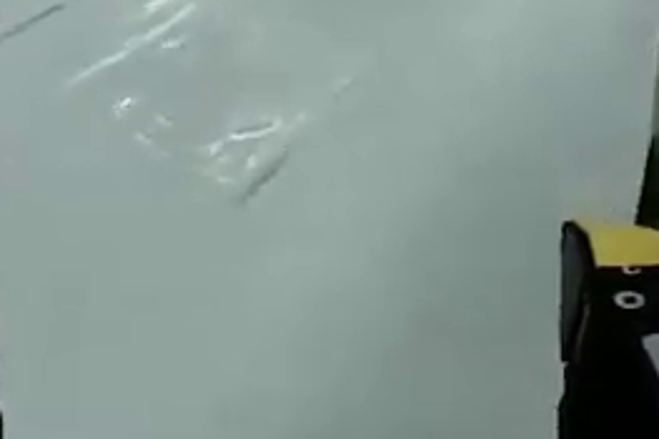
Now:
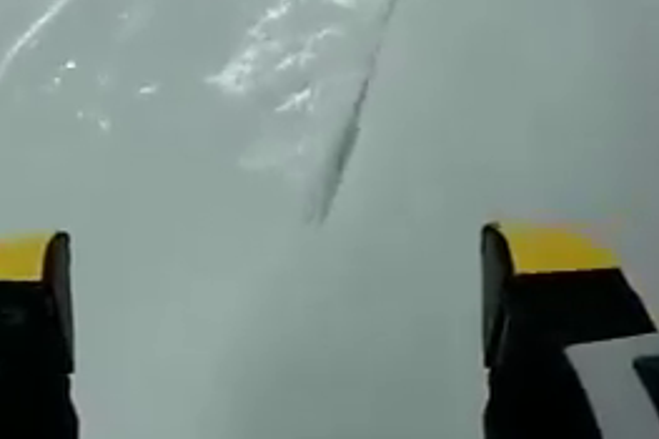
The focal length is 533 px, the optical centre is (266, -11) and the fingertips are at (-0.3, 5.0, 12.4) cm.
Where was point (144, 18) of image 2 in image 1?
[182, 79]
